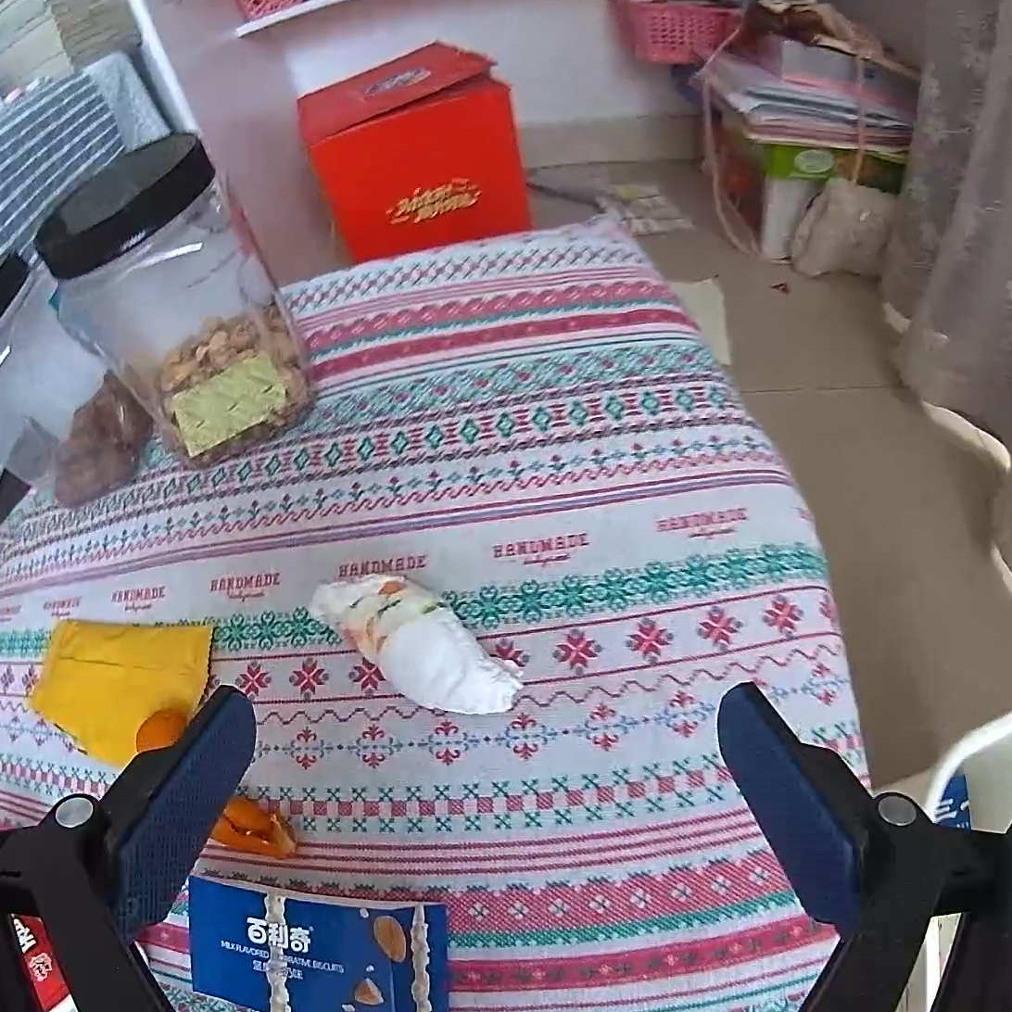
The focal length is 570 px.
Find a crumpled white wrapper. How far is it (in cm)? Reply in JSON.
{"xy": [425, 643], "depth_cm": 20.4}
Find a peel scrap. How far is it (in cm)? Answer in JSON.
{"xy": [256, 826], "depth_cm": 18.9}
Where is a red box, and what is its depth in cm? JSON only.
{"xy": [421, 157], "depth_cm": 59.1}
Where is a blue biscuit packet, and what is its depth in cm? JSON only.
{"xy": [319, 963], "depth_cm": 15.5}
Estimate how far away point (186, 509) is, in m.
0.287
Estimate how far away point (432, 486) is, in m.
0.266
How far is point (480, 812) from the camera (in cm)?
19.5
